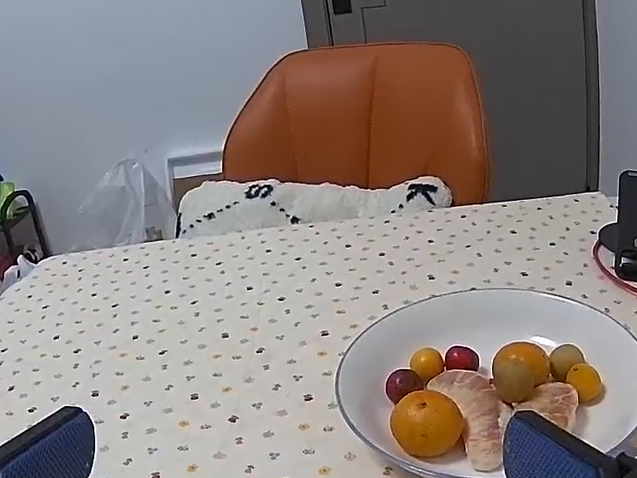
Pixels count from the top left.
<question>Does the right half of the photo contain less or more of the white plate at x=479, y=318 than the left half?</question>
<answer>more</answer>
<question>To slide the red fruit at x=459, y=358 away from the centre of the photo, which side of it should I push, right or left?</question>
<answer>left</answer>
